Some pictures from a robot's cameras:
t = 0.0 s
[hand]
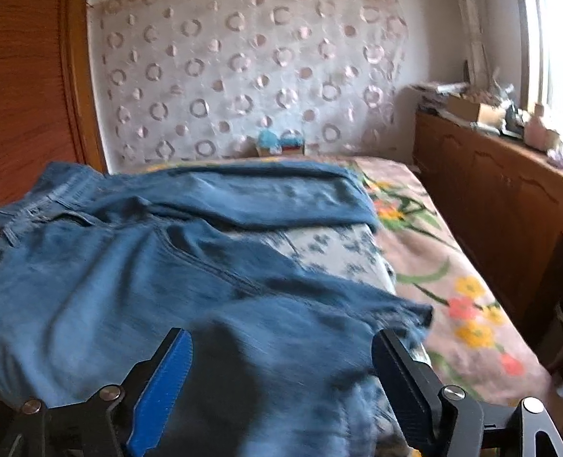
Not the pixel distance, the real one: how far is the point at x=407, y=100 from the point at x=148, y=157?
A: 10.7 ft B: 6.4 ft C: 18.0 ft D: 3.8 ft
B
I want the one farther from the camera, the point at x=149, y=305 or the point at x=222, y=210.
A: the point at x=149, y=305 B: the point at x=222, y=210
B
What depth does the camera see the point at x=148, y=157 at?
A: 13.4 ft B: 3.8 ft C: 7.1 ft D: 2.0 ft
C
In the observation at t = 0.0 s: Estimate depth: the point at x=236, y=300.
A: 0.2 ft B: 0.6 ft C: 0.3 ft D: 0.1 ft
B
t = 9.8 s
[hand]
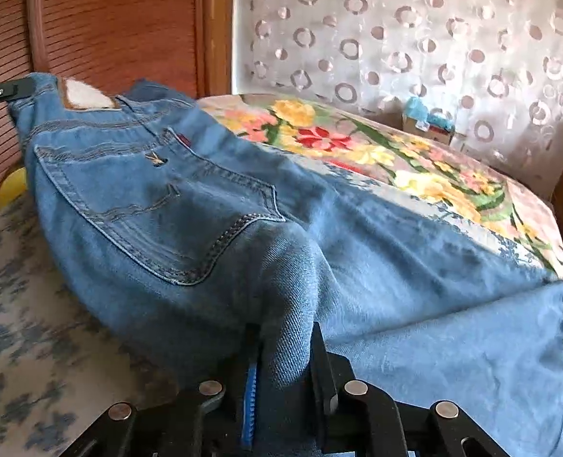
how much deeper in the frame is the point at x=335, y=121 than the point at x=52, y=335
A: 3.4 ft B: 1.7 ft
A
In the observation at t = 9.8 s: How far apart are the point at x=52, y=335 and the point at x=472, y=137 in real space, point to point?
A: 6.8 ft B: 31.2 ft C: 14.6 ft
A
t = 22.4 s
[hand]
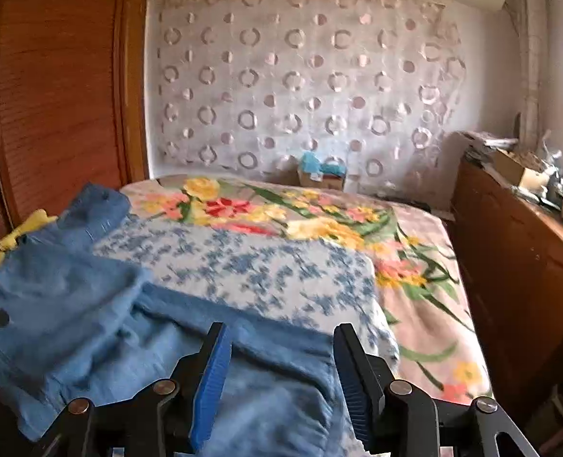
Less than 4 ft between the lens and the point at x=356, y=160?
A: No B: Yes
A
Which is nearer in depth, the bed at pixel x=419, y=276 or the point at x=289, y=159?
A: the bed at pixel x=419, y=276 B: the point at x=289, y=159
A
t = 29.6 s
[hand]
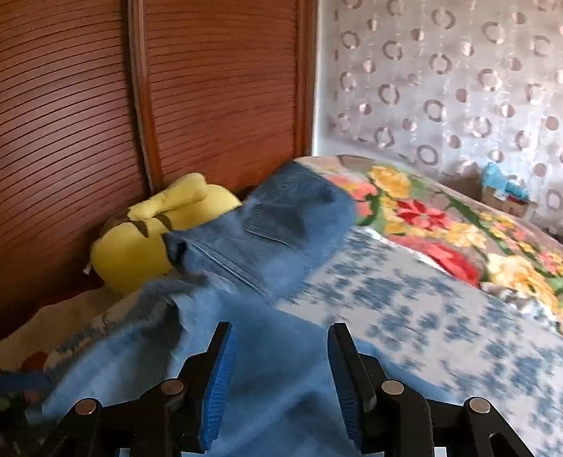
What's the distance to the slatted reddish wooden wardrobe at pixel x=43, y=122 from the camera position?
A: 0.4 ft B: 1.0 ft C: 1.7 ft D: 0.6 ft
C
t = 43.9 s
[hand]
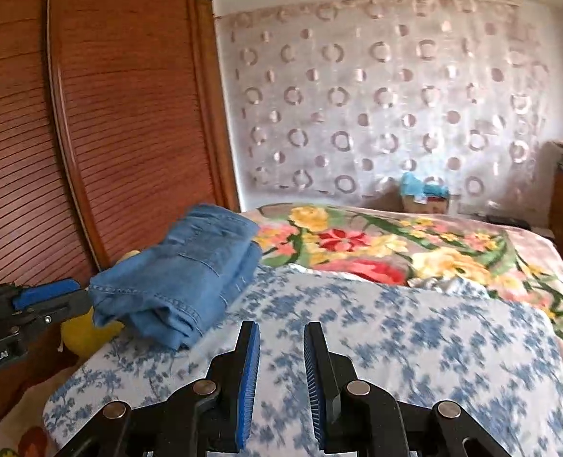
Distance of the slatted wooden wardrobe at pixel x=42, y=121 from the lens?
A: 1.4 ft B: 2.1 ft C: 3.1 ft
B
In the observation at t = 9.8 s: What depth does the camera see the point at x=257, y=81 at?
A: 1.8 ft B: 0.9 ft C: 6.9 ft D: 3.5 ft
C
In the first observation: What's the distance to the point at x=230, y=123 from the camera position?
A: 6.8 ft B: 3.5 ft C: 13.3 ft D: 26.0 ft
A
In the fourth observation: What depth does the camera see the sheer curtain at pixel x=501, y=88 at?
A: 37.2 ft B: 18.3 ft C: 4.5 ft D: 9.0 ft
C
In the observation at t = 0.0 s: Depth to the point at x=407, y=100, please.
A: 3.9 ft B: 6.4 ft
B
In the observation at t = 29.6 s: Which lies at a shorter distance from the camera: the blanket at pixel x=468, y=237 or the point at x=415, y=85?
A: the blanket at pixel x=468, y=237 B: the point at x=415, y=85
A
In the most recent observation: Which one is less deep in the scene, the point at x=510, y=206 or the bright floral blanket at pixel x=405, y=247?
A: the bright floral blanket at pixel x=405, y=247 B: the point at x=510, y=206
A
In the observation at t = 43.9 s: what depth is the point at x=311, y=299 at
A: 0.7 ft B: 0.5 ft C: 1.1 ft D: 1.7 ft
D
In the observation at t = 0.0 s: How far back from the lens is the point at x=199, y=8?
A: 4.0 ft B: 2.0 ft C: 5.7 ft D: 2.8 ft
C
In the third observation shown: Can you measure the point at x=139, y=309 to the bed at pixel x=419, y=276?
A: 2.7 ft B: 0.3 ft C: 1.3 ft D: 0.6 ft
A
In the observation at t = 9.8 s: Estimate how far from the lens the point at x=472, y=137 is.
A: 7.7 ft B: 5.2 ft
B
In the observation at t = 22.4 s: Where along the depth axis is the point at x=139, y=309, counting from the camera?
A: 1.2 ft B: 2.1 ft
A
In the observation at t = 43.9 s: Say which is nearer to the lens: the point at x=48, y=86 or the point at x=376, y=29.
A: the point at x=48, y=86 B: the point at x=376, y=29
A
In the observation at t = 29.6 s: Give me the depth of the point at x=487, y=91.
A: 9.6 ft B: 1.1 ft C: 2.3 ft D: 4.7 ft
D
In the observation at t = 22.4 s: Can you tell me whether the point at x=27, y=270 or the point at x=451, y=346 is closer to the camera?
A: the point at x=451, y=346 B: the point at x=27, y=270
B
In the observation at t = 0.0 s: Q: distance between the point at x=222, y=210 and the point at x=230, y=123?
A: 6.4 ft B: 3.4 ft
A
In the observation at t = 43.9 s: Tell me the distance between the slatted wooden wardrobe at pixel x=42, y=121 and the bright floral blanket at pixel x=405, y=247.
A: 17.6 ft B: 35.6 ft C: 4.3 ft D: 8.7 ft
C
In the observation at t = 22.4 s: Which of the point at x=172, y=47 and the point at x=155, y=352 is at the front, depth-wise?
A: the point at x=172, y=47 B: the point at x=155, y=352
B
